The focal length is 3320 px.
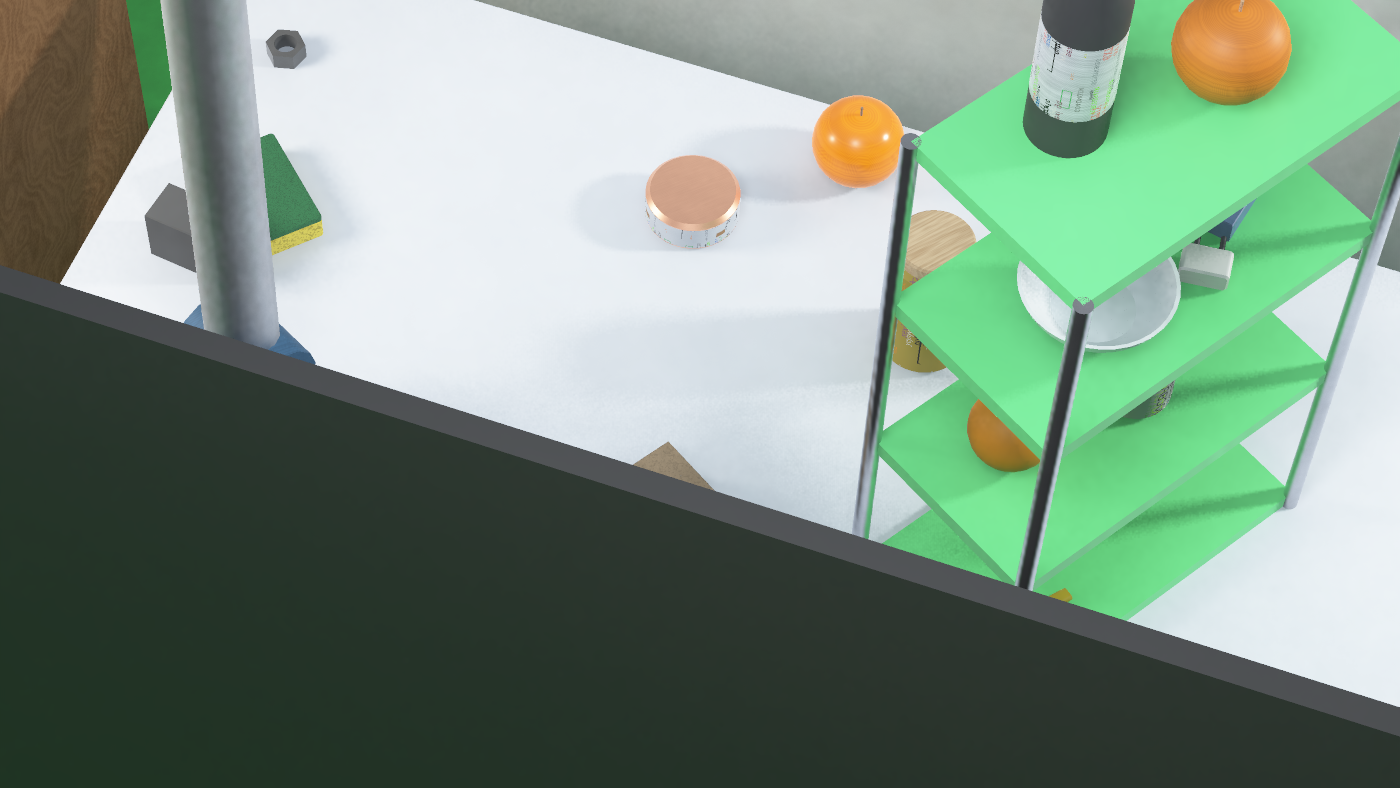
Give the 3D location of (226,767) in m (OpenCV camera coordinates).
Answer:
(-0.382, 0.301, 2.677)

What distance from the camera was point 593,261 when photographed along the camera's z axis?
295.4cm

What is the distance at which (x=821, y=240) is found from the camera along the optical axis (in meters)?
2.97

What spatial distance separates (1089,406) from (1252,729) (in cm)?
38.7

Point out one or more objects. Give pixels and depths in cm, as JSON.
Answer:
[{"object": "nut", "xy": [286, 41], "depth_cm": 307.6}]

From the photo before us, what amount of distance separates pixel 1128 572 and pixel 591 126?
0.66 meters

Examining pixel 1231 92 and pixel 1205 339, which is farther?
pixel 1205 339

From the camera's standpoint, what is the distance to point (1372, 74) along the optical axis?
234.8cm

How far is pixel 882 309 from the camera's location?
2462 millimetres

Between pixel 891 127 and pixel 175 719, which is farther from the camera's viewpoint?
pixel 891 127

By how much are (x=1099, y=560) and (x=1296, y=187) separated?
40.6cm

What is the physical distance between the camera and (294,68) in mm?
3067

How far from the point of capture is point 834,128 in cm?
295.6

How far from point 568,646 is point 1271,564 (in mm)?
752

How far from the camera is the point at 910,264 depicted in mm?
2779

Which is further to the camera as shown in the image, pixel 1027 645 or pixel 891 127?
pixel 891 127

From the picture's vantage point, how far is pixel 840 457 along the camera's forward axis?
2845mm

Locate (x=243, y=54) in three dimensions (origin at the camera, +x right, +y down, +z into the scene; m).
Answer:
(-0.332, -0.247, 2.414)
